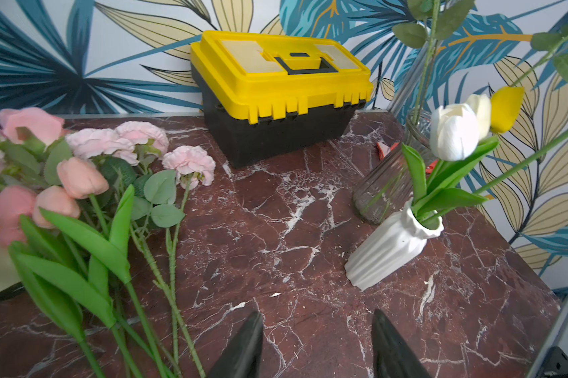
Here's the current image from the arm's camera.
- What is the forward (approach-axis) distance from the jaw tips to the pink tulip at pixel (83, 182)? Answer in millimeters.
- Still 170mm.
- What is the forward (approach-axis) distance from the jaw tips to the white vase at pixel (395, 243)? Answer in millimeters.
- Still 170mm.
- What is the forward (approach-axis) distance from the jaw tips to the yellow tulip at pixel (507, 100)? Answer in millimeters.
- Still 179mm.
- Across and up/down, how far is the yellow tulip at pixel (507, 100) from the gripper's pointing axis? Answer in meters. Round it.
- Move 0.19m to the right and 0.06m up.
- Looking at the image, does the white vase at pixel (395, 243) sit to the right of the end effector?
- yes
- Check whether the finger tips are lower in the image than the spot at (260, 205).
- Yes.
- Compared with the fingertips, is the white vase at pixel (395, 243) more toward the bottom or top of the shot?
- The white vase at pixel (395, 243) is closer to the top edge than the fingertips.
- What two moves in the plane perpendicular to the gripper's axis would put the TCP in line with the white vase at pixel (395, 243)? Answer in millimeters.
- The gripper should go 104mm to the right and 100mm down.
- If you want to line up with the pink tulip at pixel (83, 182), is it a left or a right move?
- Left, that's it.
